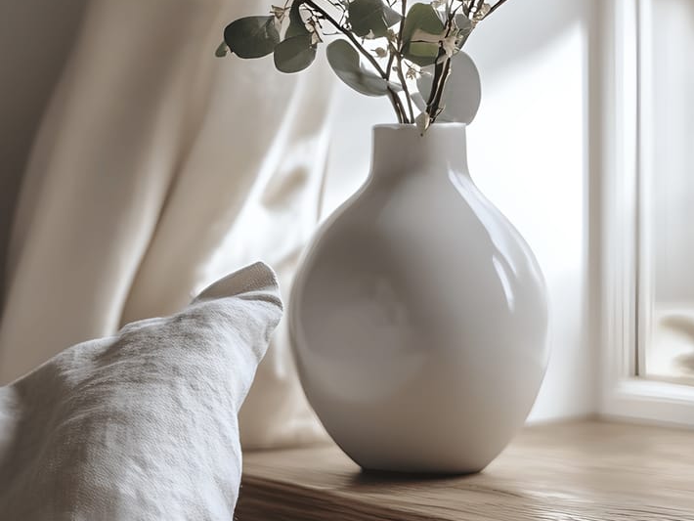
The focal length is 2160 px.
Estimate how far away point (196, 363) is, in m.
1.16
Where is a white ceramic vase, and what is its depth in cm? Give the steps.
Pixel: (418, 313)
Endpoints: (412, 128), (424, 471)
Span in pixels = sqrt((424 - 412)^2 + (471 - 128)^2) = 343 px
Real span: about 21.5 cm
Depth = focal length * real span / span in pixels = 2160 * 21.5 / 343 = 135.4 cm
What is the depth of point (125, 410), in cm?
113.0
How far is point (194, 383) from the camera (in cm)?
115.0
